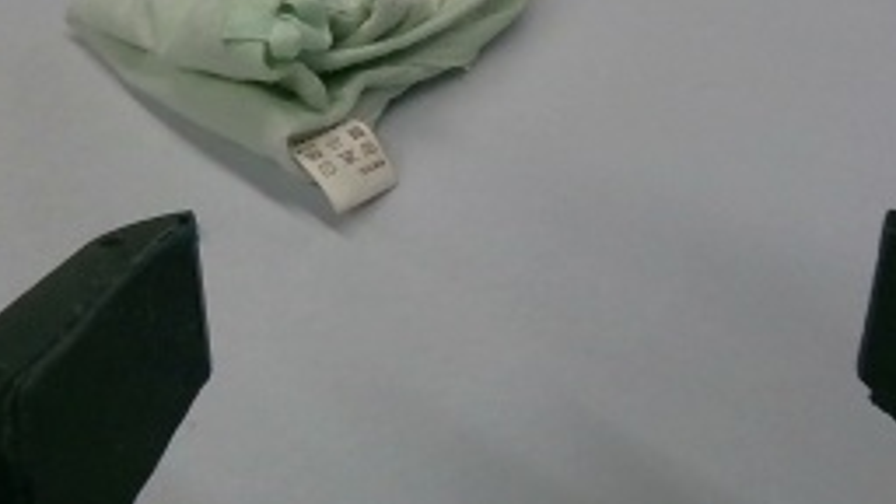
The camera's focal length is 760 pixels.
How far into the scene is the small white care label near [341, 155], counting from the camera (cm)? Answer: 18.0cm
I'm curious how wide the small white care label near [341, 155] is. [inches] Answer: 0.7in
